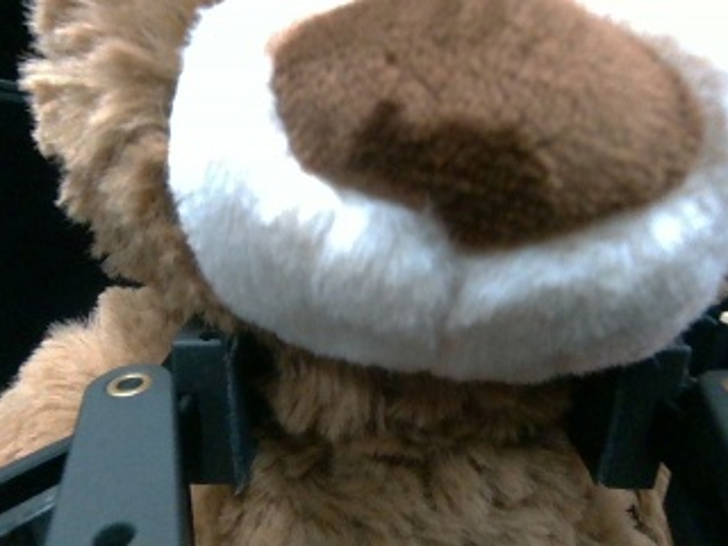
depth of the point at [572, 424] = 8.2 centimetres
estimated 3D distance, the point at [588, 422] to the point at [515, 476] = 1.4 centimetres
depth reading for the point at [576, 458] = 8.2 centimetres
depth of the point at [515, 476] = 7.8 centimetres
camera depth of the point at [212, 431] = 7.6 centimetres
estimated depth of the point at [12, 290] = 120.1 centimetres
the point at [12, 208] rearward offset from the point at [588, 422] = 104.7 centimetres
